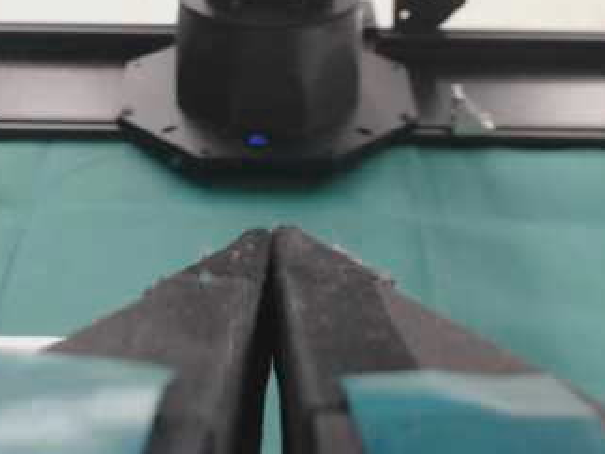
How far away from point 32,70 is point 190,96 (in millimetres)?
188

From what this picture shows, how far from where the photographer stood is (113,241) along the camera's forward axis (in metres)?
0.72

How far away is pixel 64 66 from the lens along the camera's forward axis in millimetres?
941

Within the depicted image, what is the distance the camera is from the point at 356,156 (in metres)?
0.80

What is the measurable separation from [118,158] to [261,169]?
105 millimetres

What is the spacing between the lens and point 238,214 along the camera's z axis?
756mm

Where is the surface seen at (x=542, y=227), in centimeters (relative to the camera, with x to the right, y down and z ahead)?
(15.1, 0.1, 75.6)

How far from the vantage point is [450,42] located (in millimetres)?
972

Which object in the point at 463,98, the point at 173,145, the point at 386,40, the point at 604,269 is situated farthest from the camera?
the point at 386,40

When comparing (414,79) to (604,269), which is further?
(414,79)

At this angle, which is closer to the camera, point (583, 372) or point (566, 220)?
point (583, 372)

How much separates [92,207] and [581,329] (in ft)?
2.12

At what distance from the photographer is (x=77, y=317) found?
0.65 meters

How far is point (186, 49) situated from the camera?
794mm

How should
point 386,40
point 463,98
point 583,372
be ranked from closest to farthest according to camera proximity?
point 583,372 < point 463,98 < point 386,40

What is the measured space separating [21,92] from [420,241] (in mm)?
346

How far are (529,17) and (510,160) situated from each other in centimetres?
205.1

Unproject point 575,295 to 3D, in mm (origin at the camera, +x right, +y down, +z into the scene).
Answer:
(31, 8, 135)

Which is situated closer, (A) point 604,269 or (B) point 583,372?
(B) point 583,372

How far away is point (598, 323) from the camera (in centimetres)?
12.9

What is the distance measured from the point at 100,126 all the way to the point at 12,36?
6.51 inches

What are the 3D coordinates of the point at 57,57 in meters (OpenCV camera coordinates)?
(-0.197, -0.136, 0.949)

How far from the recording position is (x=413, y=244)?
73.4cm
